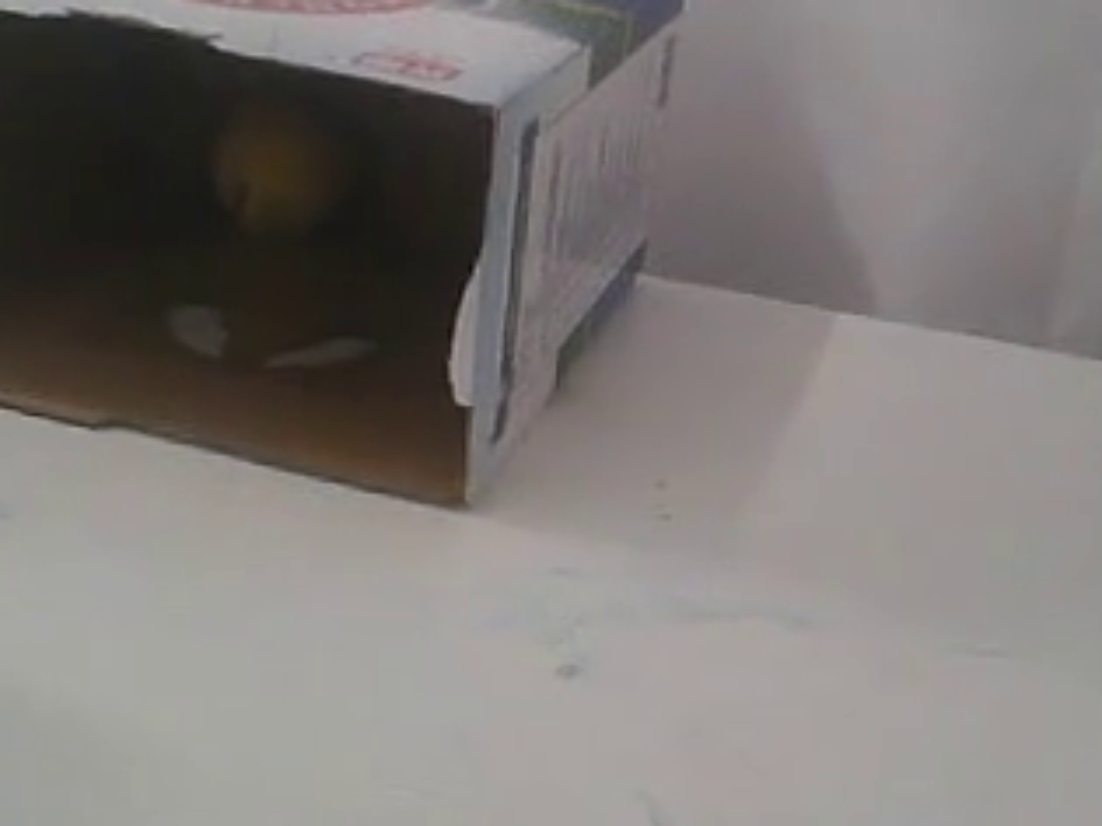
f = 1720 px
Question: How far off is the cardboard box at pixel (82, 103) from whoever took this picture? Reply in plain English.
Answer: Measured from the camera, the cardboard box at pixel (82, 103) is 70.7 cm away.

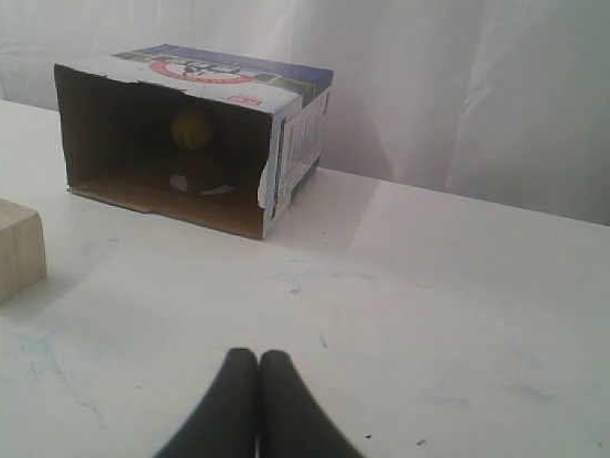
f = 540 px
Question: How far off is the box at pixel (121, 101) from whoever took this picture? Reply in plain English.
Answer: Measured from the camera, the box at pixel (121, 101) is 66.4 cm away.

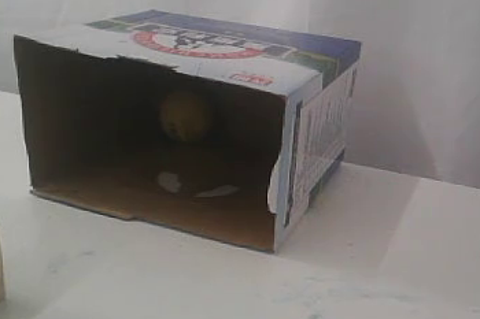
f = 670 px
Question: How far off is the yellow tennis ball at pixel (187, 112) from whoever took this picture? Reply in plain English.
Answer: Measured from the camera, the yellow tennis ball at pixel (187, 112) is 72.7 cm away.

